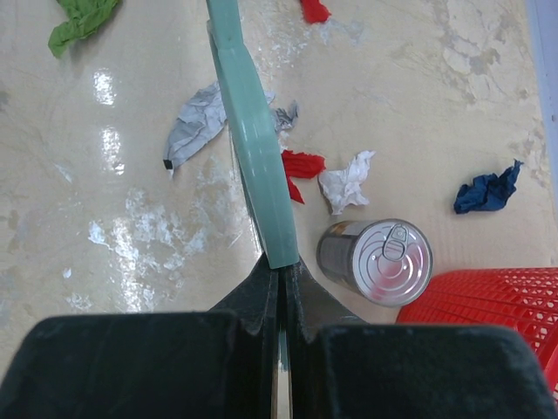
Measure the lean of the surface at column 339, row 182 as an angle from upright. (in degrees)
51
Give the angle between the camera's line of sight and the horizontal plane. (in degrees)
81
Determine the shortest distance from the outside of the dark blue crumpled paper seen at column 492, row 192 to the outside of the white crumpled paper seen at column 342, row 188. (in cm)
10.6
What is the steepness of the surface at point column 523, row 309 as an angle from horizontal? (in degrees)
82
